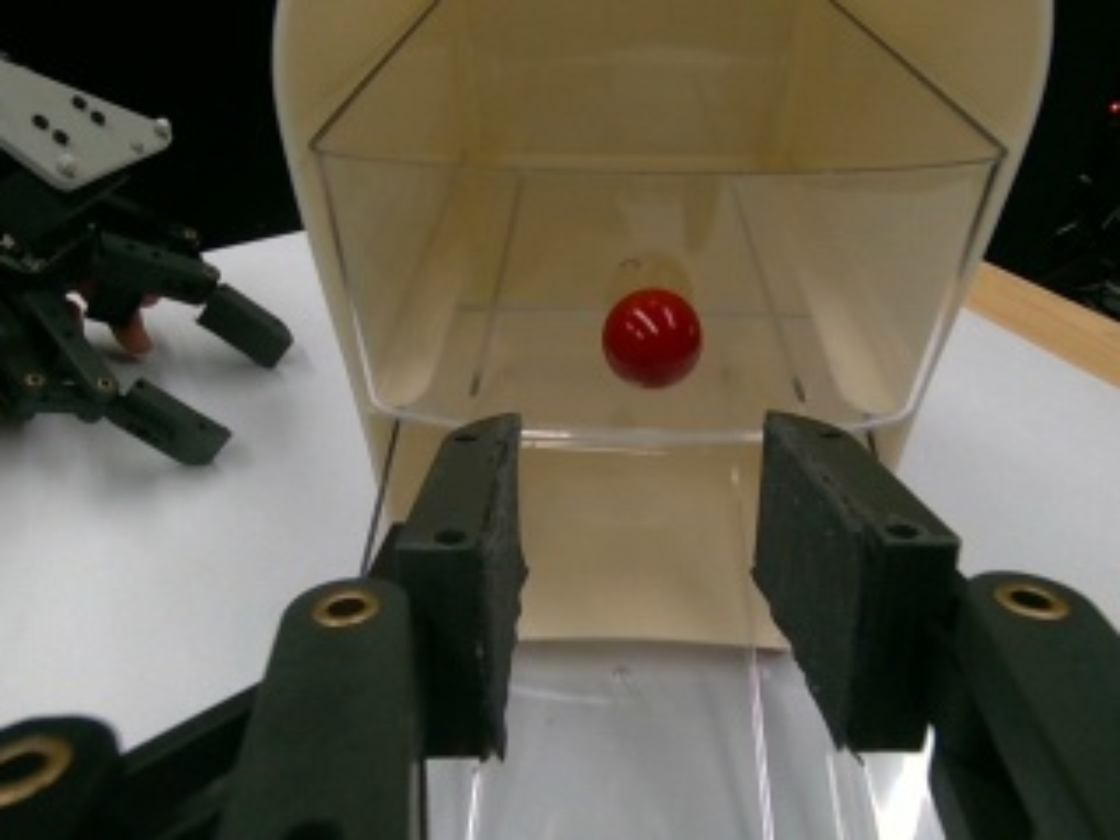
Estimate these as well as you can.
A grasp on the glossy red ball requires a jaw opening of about 0.017m.
